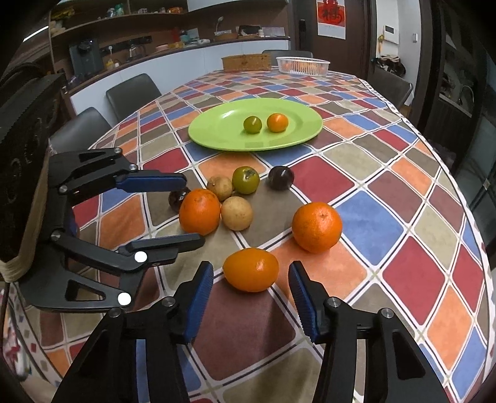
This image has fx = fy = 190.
Question: Counting the tan round fruit at column 236, row 211 and the small orange fruit at column 317, row 224, how many lie further left in the image than the small orange fruit at column 317, row 224: none or one? Format: JSON
Answer: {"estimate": "one"}

Question: If the robot exchanged the positions of the tan round fruit at column 236, row 211 and the small orange fruit at column 317, row 224, would the small orange fruit at column 317, row 224 appear on the left or right of the tan round fruit at column 236, row 211? Format: JSON
Answer: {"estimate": "left"}

